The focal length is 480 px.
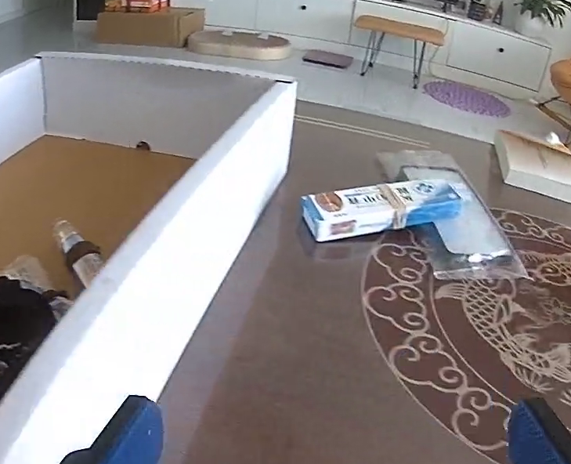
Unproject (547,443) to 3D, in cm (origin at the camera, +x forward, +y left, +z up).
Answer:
(8.1, -5.3, -4.3)

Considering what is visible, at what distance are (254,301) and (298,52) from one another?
106.33 inches

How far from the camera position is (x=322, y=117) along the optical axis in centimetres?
61.8

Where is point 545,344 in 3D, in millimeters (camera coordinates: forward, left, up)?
(317, -194, -82)

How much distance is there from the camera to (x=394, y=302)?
0.342 m

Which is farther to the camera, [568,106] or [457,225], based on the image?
[568,106]

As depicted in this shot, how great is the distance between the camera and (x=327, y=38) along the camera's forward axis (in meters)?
2.757

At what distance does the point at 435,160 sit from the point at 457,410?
1.067 ft

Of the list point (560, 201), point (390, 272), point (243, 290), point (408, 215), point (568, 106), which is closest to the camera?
point (243, 290)

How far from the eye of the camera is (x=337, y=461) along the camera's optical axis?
23.6 cm

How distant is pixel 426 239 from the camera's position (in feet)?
1.346

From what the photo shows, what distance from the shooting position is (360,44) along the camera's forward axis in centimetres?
271.6

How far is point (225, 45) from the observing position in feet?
8.492

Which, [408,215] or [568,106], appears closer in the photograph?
[408,215]

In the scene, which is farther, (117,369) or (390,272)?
(390,272)

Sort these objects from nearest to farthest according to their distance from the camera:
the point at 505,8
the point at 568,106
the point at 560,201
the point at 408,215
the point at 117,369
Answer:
the point at 117,369 < the point at 408,215 < the point at 560,201 < the point at 568,106 < the point at 505,8

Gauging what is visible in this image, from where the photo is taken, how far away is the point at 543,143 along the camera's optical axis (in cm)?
58.9

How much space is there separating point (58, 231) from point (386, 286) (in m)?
0.251

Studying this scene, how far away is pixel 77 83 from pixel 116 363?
0.380 m

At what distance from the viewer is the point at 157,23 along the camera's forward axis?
266.3 centimetres

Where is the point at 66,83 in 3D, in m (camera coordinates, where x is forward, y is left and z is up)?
(0.475, 0.241, 0.165)

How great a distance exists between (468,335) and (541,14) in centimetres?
283.3

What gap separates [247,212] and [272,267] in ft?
0.156
